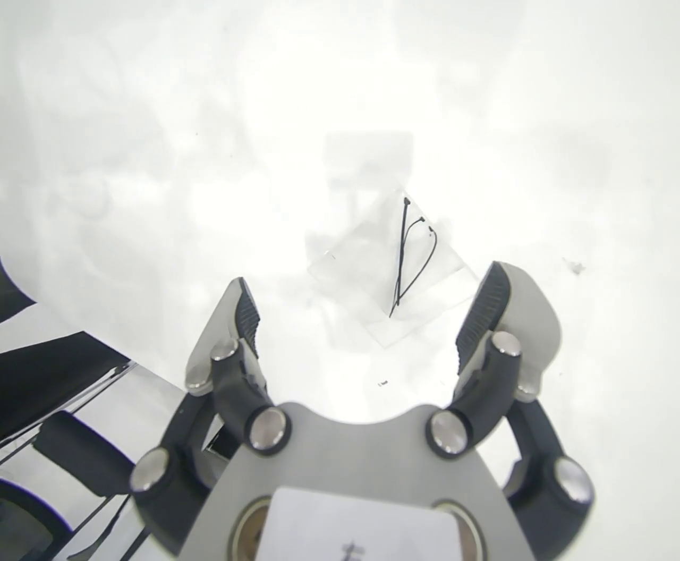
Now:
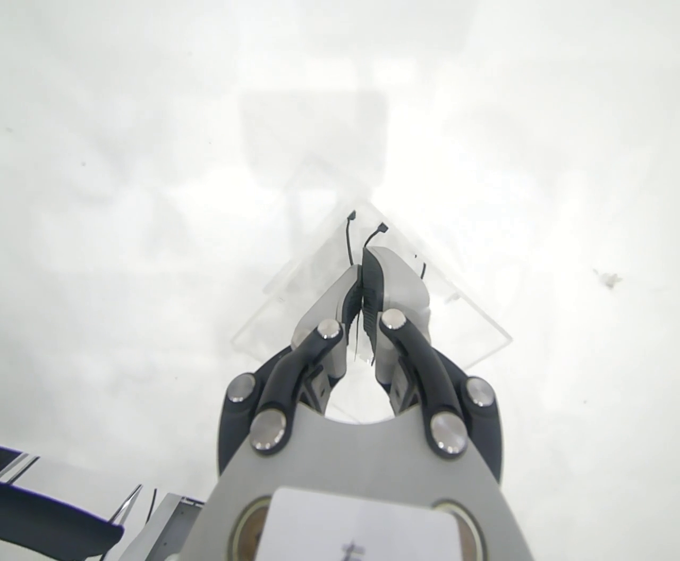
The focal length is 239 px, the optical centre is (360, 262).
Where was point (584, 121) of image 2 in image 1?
[551, 152]
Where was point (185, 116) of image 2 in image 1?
[297, 134]
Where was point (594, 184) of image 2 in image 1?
[560, 194]
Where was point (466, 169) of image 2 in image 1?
[469, 178]
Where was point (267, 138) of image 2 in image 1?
[343, 150]
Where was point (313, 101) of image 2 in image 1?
[374, 130]
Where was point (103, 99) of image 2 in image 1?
[253, 122]
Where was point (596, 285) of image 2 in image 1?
[565, 270]
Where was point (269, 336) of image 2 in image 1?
[320, 285]
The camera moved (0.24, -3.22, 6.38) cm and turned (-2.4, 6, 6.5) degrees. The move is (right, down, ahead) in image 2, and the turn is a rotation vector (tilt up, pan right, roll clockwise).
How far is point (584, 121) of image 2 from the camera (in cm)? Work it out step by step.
In image 1: (551, 152)
Lens distortion: small
Corrected for the turn = (551, 152) rotated by (2.4, -6, -6.5) degrees = (503, 129)
Shift in x = 503 - 584 = -81 px
Pixels from centre = 503 - 360 = 143 px
Depth = (focal length · move right - pixels from centre · move ahead) / shift = (239 · 0.24 - 143 · 6.38) / (-81) = (57.36 - 912.34) / (-81) = -854.98 / (-81) = 10.6 cm
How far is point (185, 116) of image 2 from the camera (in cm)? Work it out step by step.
In image 1: (297, 134)
Lens distortion: small
Corrected for the turn = (297, 134) rotated by (2.4, -6, -6.5) degrees = (252, 126)
Shift in x = 252 - 185 = 67 px
Pixels from centre = 252 - 360 = -108 px
Depth = (focal length · move right - pixels from centre · move ahead) / shift = (239 · 0.24 - (-108) · 6.38) / 67 = (57.36 - (-689.04)) / 67 = 746.4 / 67 = 11.1 cm
